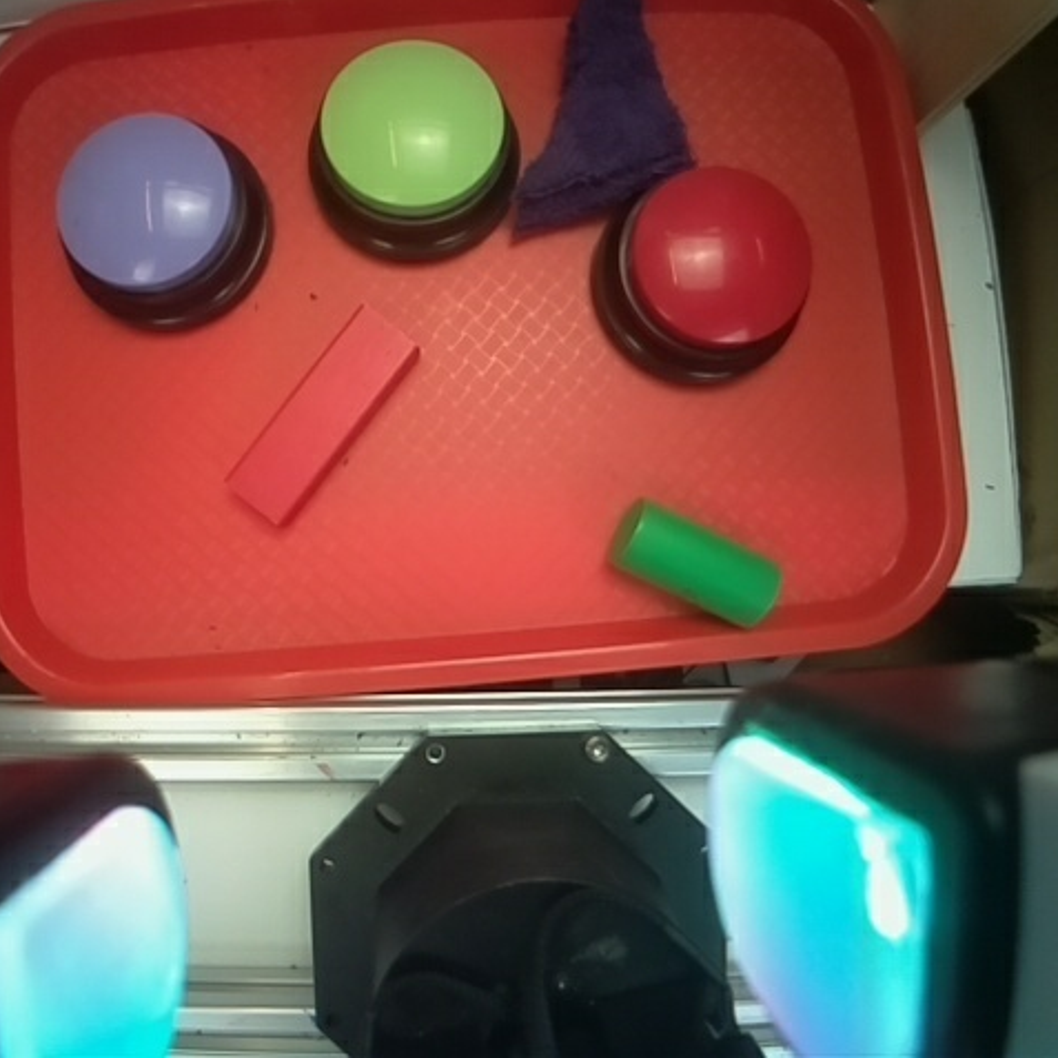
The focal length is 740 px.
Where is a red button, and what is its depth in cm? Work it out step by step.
Location: (713, 258)
Opposite edges: (619, 260), (810, 260)
Apparent span = 810 − 619 = 191 px
Physical span ≈ 7.1 cm
Distance = focal length × physical span ÷ apparent span = 740 × 7.1 ÷ 191 = 27.5 cm
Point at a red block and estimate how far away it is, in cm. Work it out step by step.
Location: (324, 413)
Opposite edges: (251, 509), (394, 325)
Apparent span = √((394 − 251)² + (509 − 325)²) = 233 px
Physical span ≈ 9.1 cm
Distance = focal length × physical span ÷ apparent span = 740 × 9.1 ÷ 233 = 28.9 cm
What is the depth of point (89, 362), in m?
0.30
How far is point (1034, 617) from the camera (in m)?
0.30
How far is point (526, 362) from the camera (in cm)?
29.9
